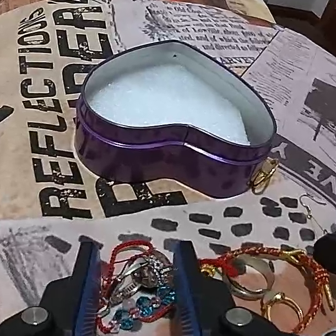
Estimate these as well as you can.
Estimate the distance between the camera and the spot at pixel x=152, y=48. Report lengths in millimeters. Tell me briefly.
200 mm.
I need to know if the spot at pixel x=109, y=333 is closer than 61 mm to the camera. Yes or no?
No
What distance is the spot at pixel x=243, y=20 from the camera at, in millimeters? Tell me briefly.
Depth: 320 mm.
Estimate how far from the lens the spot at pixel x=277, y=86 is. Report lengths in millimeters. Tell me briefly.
That's 257 mm.
